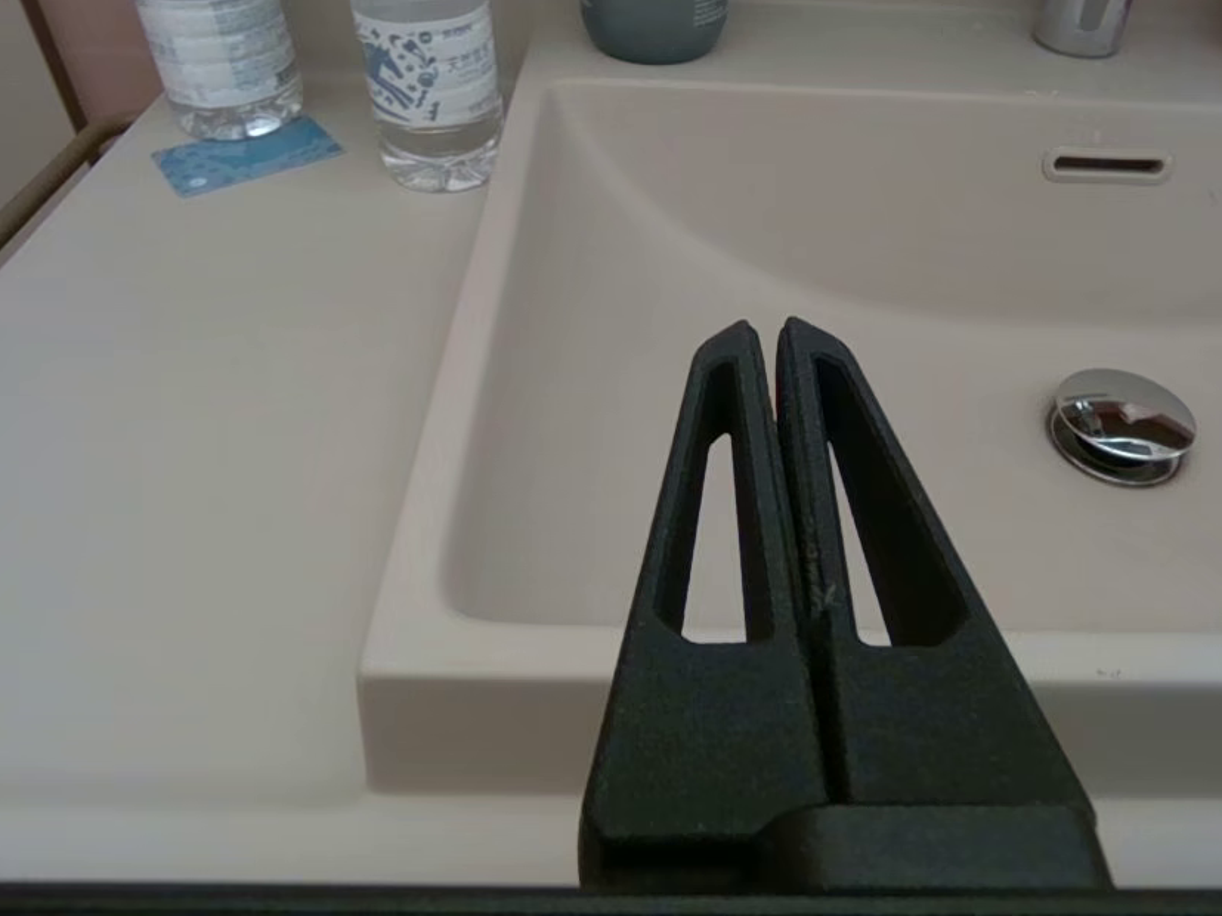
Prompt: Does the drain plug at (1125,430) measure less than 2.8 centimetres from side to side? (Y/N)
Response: N

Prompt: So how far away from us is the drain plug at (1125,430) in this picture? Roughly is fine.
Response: 45 centimetres

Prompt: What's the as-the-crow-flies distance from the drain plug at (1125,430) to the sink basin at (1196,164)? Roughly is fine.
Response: 15 centimetres

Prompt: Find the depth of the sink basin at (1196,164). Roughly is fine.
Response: 48 centimetres

